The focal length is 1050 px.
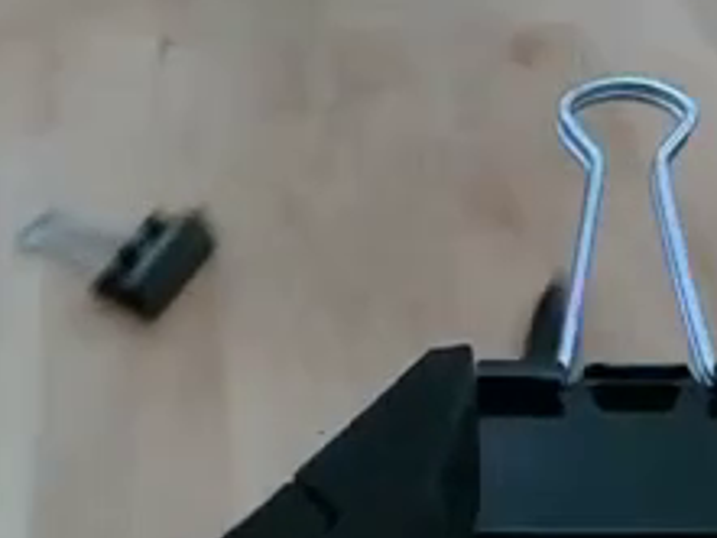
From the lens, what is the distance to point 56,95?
37.3 centimetres

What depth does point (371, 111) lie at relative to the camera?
360mm

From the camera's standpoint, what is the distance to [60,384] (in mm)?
293

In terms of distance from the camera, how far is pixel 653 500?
95mm

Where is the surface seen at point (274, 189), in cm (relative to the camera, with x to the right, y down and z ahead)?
(-2.5, -2.5, 33.8)

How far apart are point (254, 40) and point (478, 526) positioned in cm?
32.0

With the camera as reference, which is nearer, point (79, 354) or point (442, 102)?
point (79, 354)

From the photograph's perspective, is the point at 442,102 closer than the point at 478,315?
No

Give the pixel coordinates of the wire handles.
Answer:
(631, 222)

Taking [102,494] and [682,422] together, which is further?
[102,494]

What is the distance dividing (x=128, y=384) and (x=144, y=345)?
0.042 ft

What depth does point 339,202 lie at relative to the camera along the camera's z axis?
332 mm

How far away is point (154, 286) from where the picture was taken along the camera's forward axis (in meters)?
0.303

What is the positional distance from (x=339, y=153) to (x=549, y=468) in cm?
25.7

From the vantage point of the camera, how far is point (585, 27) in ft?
1.275

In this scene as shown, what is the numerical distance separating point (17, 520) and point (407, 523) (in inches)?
8.53

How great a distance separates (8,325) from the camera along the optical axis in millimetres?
307

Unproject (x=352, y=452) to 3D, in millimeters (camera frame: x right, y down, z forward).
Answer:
(0, 14, 83)
